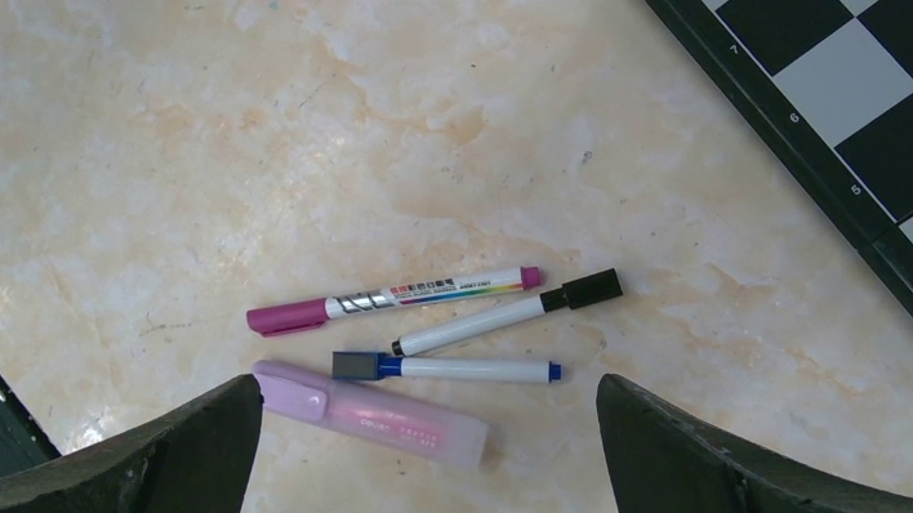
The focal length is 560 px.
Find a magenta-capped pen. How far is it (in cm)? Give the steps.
Position in the image: (301, 316)
Edge pixels: (249, 325), (540, 274)
Apparent size = √((540 - 249)² + (325 - 274)²) = 295 px
True size ≈ 14.1 cm
Depth = focal length · true size / apparent size = 560 · 14.1 / 295 = 26.8 cm
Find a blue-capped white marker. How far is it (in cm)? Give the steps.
Position in the image: (357, 365)
Edge pixels: (333, 365), (560, 369)
Apparent size = √((560 - 333)² + (369 - 365)²) = 227 px
True size ≈ 10.3 cm
Depth = focal length · true size / apparent size = 560 · 10.3 / 227 = 25.4 cm
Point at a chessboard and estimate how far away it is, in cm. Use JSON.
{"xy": [851, 75], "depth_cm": 20.8}
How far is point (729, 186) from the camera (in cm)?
23.6
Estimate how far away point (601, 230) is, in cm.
24.7
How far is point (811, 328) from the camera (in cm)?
22.7
